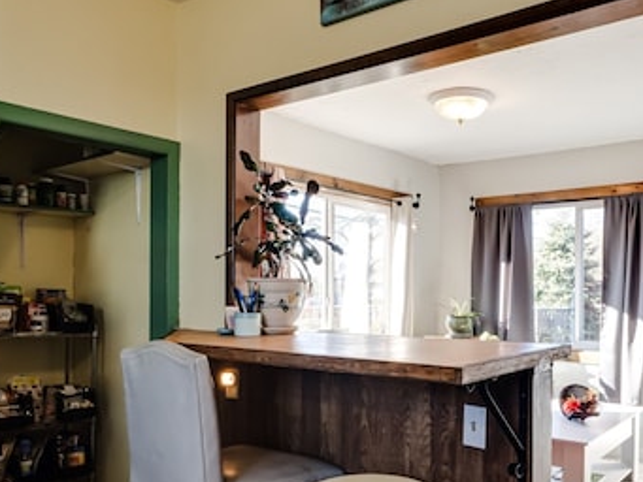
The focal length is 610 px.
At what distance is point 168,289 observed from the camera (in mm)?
2687

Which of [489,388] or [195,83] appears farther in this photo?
[195,83]

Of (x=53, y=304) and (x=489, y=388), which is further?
(x=53, y=304)

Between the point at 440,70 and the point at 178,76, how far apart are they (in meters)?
1.42

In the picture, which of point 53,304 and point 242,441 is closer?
point 242,441

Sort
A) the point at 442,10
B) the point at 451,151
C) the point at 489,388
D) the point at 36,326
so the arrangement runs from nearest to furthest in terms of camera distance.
the point at 489,388
the point at 442,10
the point at 36,326
the point at 451,151

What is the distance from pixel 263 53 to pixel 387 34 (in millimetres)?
599

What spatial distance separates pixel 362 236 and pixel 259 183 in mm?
2688

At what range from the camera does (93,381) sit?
3.17 m

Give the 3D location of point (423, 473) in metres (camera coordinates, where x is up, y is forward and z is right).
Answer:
(-0.73, 1.85, 0.32)

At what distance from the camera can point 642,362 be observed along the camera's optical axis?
4508mm

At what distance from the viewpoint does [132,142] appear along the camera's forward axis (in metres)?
2.61

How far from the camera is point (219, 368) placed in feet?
7.85

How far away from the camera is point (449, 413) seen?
5.92 ft

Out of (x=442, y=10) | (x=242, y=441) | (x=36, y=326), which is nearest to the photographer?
(x=442, y=10)

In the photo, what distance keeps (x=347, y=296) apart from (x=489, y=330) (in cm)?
145

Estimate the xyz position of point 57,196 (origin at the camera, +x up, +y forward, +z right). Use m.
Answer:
(0.21, 3.14, -1.29)

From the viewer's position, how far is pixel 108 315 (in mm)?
3122

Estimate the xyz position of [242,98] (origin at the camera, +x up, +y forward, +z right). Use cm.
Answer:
(55, 250, -30)

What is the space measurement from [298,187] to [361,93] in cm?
83

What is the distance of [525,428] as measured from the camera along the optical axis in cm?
161

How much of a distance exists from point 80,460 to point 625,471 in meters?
3.49

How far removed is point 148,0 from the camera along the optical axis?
272 centimetres
